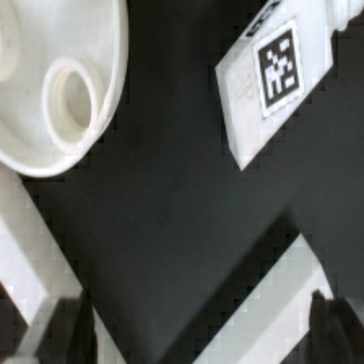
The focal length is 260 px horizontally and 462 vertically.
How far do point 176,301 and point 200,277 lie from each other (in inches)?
0.92

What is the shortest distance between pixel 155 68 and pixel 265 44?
7.5cm

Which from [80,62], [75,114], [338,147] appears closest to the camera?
[80,62]

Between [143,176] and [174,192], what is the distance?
2.4cm

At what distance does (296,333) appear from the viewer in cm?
18.6

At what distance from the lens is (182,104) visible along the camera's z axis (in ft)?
0.61

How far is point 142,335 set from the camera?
21.5cm

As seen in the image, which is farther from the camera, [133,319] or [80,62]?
[133,319]

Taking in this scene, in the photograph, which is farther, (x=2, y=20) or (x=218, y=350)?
(x=218, y=350)

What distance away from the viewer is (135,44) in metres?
0.18

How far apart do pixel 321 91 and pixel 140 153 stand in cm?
13.5

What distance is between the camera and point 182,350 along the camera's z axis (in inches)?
8.62

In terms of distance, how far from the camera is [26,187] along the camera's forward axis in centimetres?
18.9

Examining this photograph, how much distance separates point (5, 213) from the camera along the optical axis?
0.547ft

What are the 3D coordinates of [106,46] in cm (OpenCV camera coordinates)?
(-5.0, -4.8, 16.6)

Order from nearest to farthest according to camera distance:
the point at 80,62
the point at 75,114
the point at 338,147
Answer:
the point at 80,62 → the point at 75,114 → the point at 338,147

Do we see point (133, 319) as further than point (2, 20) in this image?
Yes

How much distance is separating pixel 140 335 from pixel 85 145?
0.11 meters

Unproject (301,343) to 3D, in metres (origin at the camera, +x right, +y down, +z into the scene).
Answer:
(0.101, 0.080, 0.224)

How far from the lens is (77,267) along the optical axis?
202mm

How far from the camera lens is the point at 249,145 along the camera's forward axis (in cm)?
15.6

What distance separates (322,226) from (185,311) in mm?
116

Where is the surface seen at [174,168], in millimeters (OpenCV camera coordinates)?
(-7, -5, 193)
